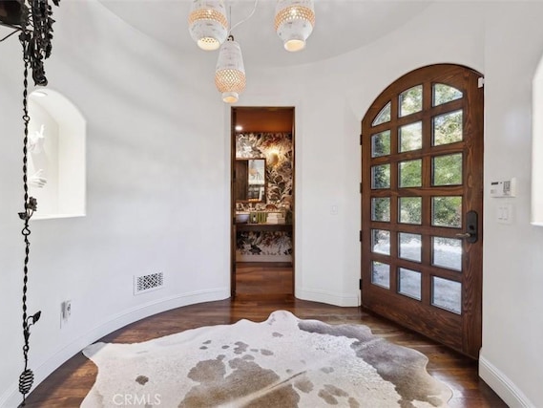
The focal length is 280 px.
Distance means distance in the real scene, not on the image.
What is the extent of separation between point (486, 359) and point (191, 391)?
191cm

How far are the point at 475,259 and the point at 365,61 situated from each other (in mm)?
2184

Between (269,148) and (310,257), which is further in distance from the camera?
(269,148)

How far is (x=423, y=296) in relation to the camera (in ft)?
8.20

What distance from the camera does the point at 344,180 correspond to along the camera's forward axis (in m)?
3.18

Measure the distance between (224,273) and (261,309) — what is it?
65 centimetres

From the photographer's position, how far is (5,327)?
4.70 feet

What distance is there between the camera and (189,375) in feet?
5.85

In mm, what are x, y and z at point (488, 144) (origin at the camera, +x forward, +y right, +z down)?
(1905, 1441, -394)

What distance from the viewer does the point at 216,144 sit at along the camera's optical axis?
333cm

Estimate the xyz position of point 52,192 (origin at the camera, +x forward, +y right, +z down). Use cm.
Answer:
(210, -172, -9)

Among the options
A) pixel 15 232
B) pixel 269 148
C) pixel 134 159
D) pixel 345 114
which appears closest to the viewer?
pixel 15 232

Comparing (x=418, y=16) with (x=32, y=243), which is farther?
(x=418, y=16)

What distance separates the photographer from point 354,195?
10.4ft

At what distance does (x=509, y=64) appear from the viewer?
1.72m

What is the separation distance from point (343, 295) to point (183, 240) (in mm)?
1909

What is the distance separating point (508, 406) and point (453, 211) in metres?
1.27

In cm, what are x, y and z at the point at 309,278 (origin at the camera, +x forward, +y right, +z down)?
(336, 46, 90)

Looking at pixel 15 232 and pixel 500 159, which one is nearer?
pixel 15 232

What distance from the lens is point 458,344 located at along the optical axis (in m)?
2.21

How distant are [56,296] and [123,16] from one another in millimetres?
2403

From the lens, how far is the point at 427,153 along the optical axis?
245 cm

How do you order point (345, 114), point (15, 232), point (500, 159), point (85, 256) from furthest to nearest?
1. point (345, 114)
2. point (85, 256)
3. point (500, 159)
4. point (15, 232)
